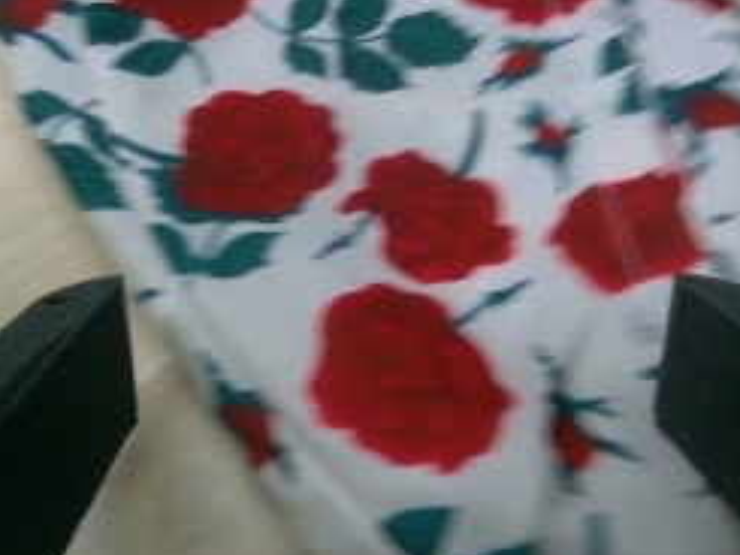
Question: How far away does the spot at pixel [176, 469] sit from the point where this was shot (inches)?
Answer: 4 in

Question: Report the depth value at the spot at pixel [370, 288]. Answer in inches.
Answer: 4 in

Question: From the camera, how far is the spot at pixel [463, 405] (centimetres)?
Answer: 9 cm

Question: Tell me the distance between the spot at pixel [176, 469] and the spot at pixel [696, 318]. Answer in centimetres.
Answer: 8 cm

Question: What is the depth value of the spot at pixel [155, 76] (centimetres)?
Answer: 13 cm

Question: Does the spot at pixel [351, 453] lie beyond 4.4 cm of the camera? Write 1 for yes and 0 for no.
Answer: 1

